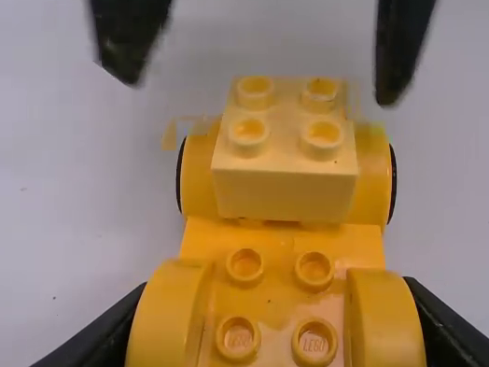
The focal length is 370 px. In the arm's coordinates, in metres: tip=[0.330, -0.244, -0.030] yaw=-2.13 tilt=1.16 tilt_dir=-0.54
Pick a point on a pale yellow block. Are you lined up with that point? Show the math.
Pale yellow block: at (285, 187)
Spot straight below the gripper: (275, 301)
Error right in the picture ≈ 0.003 m
Error up in the picture ≈ 0.015 m
Picture right, in the arm's axes = (cos(yaw), sin(yaw)) = (cos(-2.13), sin(-2.13)) = (-0.531, -0.848)
Picture up, in the arm's axes = (-sin(yaw), cos(yaw)) = (0.848, -0.531)
Move = error right × picture right + error up × picture up = 0.003 × (-0.531, -0.848) + 0.015 × (0.848, -0.531) = (0.011, -0.011) m
Target = tip + move = (0.330, -0.244) + (0.011, -0.011) = (0.341, -0.255) m
Length of the move = √(0.011² + (-0.011)²) = 0.016 m
Lined up (within 0.02 m)? 0.016 < 0.02, so yes
